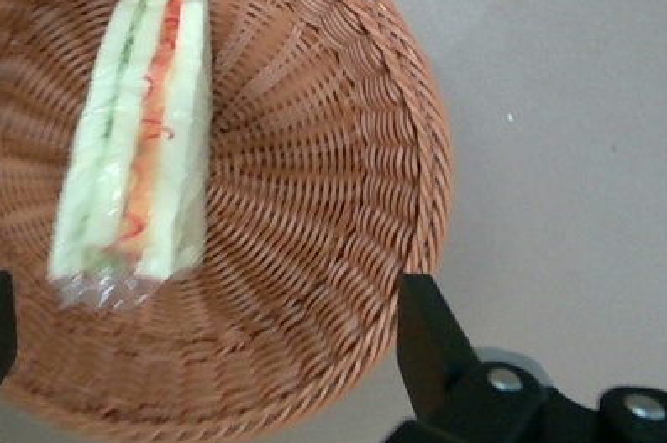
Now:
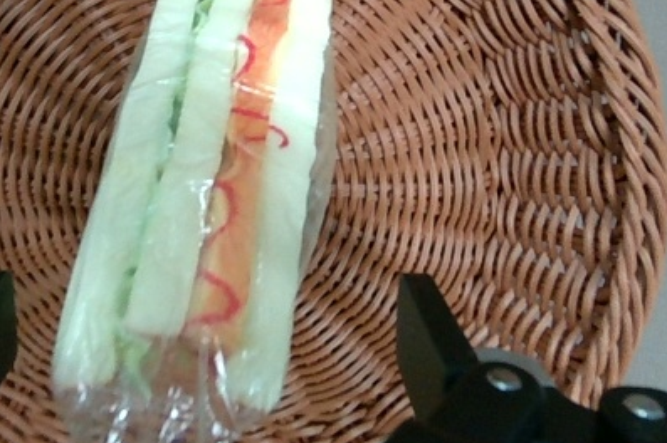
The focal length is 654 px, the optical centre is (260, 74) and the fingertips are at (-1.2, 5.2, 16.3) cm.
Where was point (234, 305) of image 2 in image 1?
[140, 228]
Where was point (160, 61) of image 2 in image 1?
[98, 98]
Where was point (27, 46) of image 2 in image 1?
[32, 92]
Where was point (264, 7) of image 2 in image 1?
[159, 53]
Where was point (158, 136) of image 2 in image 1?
[96, 143]
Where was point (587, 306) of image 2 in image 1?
[411, 211]
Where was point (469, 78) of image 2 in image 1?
[327, 69]
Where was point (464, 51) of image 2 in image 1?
[320, 51]
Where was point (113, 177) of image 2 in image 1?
[74, 167]
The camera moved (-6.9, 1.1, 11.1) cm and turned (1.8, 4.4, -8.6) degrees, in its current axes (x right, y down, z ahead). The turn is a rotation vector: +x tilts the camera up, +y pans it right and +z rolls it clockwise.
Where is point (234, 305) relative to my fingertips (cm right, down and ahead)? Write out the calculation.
Same point in image 1: (140, 228)
Lens distortion: small
Corrected for the turn = (140, 228) rotated by (-1.8, -4.4, 8.6) degrees = (62, 229)
Parallax in x = 62 - 234 = -172 px
Pixels from centre = 62 - 260 = -198 px
Depth = (focal length * move right - pixels from centre * move ahead) / parallax = (654 * (-6.9) - (-198) * 11.1) / (-172) = (-4512.6 - (-2197.8)) / (-172) = -2314.8 / (-172) = 13.5 cm
Right of the camera = (x - centre x) * depth / focal length = (234 - 260) * 13.5 / 654 = -0.5 cm
Down from the camera = (y - centre y) * depth / focal length = (305 - 74) * 13.5 / 654 = 4.8 cm
Offset = (right, down, depth) - fingertips = (-0.5, 4.8, 13.5) - (-1.2, 5.2, 16.3) = (0.7, -0.4, -2.8) cm
Between the fingers? maybe
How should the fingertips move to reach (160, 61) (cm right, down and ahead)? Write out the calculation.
Same point in image 1: (98, 98)
Lens distortion: small
Corrected for the turn = (98, 98) rotated by (-1.8, -4.4, 8.6) degrees = (40, 90)
Parallax in x = 40 - 160 = -120 px
Pixels from centre = 40 - 260 = -220 px
Depth = (focal length * move right - pixels from centre * move ahead) / parallax = (654 * (-6.9) - (-220) * 11.1) / (-120) = (-4512.6 - (-2442)) / (-120) = -2070.6 / (-120) = 17.3 cm
Right of the camera = (x - centre x) * depth / focal length = (160 - 260) * 17.3 / 654 = -2.6 cm
Down from the camera = (y - centre y) * depth / focal length = (61 - 74) * 17.3 / 654 = -0.3 cm
Offset = (right, down, depth) - fingertips = (-2.6, -0.3, 17.3) - (-1.2, 5.2, 16.3) = (-1.4, -5.5, 1.0) cm
Between the fingers? no
